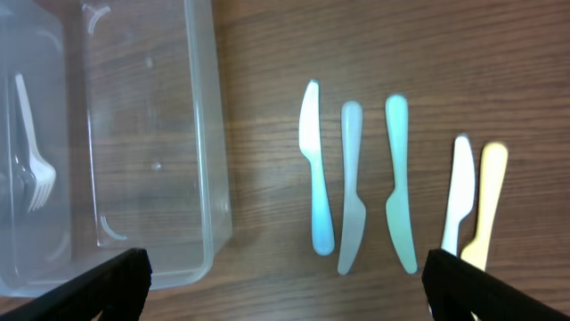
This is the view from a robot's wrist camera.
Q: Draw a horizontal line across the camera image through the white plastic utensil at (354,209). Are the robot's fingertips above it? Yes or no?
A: no
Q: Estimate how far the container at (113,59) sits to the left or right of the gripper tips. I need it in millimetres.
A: 201mm left
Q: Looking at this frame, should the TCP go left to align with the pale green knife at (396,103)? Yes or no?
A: no
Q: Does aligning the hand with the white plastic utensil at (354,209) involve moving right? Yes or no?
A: yes
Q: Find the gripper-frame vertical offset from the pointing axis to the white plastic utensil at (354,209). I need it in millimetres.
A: 97mm down
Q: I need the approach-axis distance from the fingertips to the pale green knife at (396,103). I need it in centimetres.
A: 21.8cm
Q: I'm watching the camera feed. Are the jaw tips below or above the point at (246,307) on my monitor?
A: above
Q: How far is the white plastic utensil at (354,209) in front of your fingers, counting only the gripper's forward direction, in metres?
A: 0.174m
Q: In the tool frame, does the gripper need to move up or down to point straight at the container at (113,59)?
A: up
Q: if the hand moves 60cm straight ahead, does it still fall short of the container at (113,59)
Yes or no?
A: no
